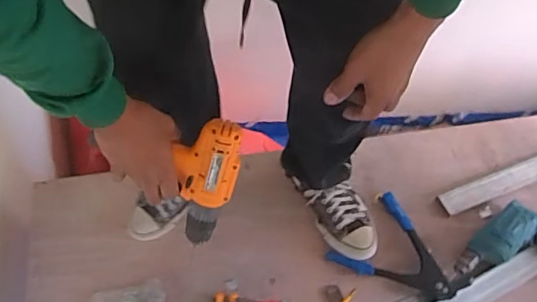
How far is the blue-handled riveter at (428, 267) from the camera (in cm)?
100.7
